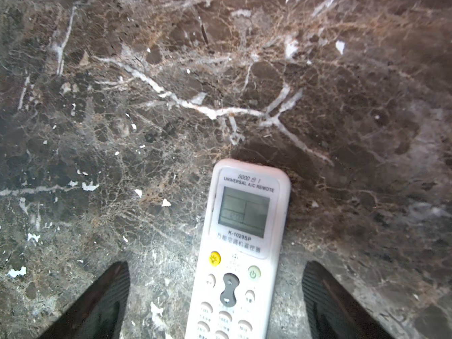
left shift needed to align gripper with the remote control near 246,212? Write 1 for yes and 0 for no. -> 0
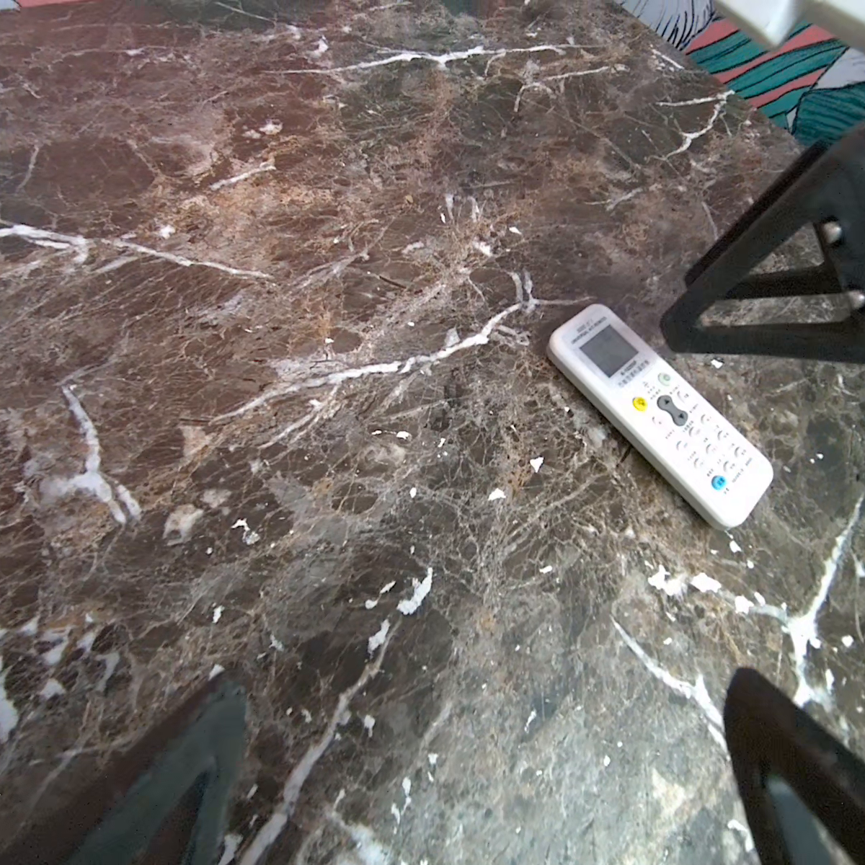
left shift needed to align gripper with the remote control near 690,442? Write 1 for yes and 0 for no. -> 0
